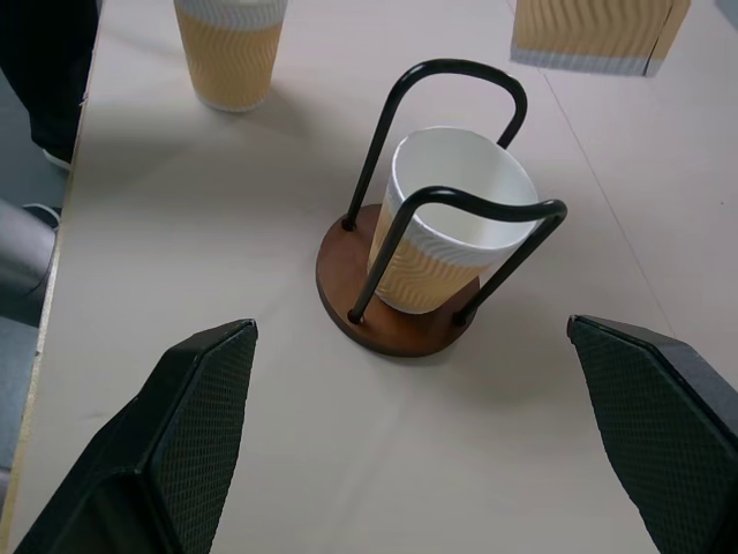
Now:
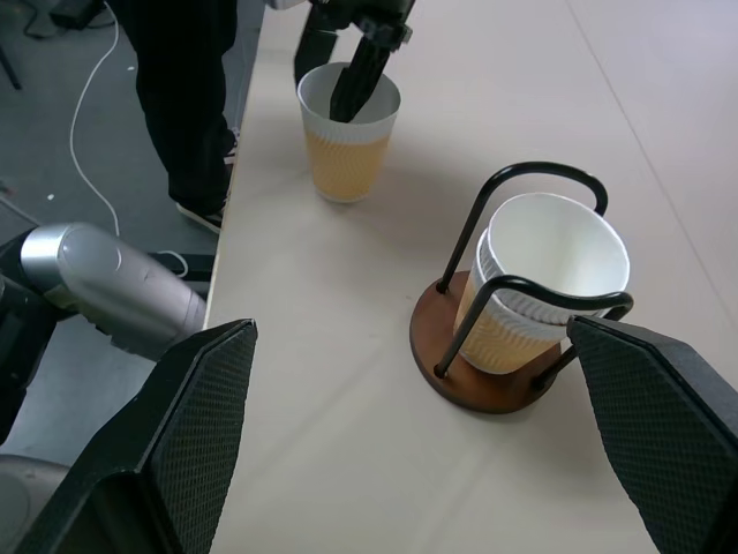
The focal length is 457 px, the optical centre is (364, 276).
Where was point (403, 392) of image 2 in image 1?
[311, 342]
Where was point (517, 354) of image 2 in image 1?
[440, 288]
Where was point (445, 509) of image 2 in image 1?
[365, 468]
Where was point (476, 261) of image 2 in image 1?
[392, 176]
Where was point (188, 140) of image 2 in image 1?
[47, 68]
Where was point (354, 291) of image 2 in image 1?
[249, 228]
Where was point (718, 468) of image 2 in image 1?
on the gripper
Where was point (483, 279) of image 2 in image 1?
[401, 197]
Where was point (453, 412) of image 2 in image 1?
[370, 359]
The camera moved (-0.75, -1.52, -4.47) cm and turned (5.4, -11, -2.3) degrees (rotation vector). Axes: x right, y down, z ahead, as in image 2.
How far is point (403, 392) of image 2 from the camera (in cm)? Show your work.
In image 1: (311, 342)
Lens distortion: small
Corrected for the turn = (311, 342) rotated by (-5.4, 11, 2.3) degrees = (395, 386)
Disparity in x = 395 - 403 = -8 px, too small to triangulate
Estimated depth: about 29.7 cm
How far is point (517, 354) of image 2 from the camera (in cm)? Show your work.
In image 1: (440, 288)
Lens distortion: small
Corrected for the turn = (440, 288) rotated by (-5.4, 11, 2.3) degrees = (534, 338)
Disparity in x = 534 - 517 = 17 px
Pixels from centre = 534 - 364 = 170 px
Depth = (focal length * move right - pixels from centre * move ahead) / disparity = (457 * (-0.75) - 170 * (-4.47)) / 17 = (-342.75 - (-759.9)) / 17 = 417.15 / 17 = 24.5 cm
